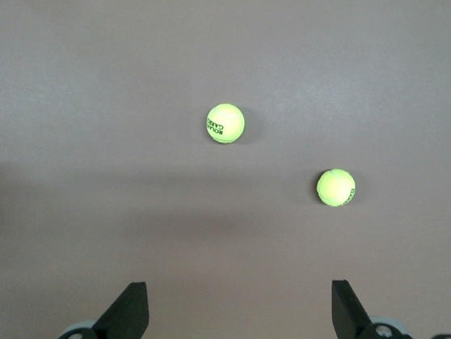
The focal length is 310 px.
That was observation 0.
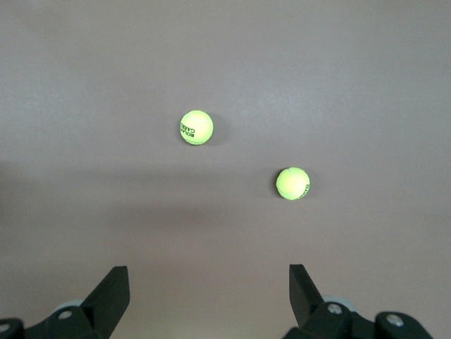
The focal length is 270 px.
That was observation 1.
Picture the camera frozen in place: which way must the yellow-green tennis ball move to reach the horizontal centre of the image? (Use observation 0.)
Left
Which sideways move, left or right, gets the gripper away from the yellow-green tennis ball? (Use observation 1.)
Left
